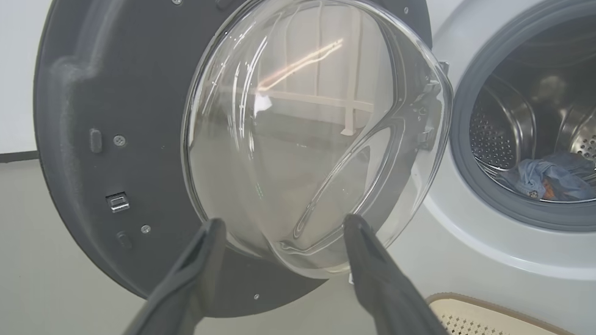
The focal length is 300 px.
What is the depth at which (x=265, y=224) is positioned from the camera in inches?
10.31

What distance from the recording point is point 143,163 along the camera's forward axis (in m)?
0.206

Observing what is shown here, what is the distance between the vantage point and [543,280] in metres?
0.458

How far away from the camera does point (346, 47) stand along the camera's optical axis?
266 mm

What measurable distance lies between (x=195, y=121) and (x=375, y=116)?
0.194 m

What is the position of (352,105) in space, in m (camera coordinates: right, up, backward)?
(0.054, 0.062, -0.297)

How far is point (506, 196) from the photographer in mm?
470

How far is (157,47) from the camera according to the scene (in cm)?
19.0

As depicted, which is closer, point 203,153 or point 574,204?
point 203,153

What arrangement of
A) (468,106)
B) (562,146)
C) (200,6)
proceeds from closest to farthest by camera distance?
1. (200,6)
2. (468,106)
3. (562,146)

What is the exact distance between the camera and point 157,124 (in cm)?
20.6

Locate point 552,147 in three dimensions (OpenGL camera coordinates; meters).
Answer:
(0.539, 0.041, -0.619)

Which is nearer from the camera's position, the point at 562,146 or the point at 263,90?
the point at 263,90

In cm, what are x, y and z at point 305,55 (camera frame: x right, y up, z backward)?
(0.6, 9.2, -24.3)

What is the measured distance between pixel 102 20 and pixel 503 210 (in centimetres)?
55.8

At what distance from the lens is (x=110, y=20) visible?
0.174m

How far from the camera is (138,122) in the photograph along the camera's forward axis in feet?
0.645

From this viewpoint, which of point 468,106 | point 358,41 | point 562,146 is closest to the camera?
point 358,41

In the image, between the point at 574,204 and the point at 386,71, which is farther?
the point at 574,204

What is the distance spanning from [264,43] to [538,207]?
48.6cm

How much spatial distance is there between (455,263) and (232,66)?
0.517m

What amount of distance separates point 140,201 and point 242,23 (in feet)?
0.489

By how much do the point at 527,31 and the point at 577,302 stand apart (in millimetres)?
413
